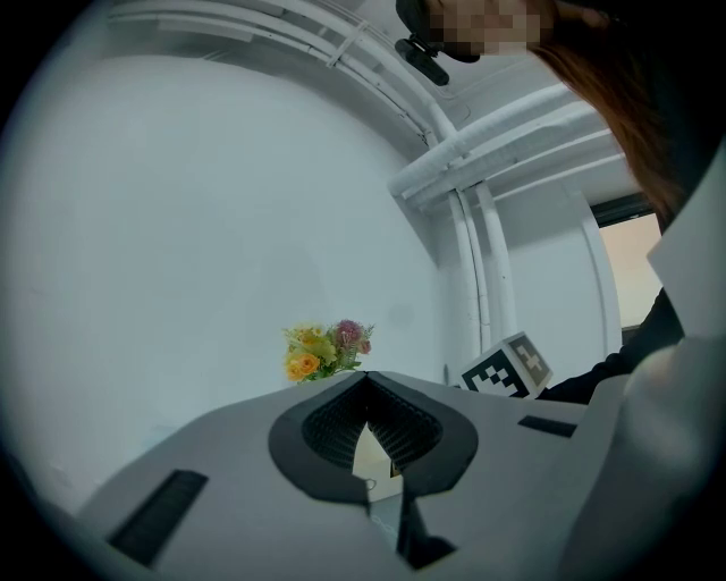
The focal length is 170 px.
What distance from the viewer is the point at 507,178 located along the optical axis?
2.877ft

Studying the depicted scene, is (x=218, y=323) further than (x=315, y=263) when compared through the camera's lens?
No

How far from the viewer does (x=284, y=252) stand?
0.58 meters

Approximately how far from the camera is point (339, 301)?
69.5 centimetres

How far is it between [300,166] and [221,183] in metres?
0.36

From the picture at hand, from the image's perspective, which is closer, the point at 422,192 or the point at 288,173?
the point at 288,173

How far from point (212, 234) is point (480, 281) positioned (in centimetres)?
120.2

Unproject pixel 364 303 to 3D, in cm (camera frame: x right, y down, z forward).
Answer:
(0.4, 6.4, 77.6)

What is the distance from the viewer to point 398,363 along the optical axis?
0.85 meters

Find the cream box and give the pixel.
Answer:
(374,456)

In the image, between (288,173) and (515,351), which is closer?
(515,351)

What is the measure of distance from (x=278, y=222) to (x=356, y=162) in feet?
2.23

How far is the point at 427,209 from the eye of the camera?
4.342 feet

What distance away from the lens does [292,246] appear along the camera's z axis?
60.4 centimetres

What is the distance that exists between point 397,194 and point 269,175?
83.0cm

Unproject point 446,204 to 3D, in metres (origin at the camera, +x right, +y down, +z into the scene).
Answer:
(0.667, -0.687, 1.225)

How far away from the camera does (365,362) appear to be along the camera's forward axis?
724 millimetres

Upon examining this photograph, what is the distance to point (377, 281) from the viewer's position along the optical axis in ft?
2.78
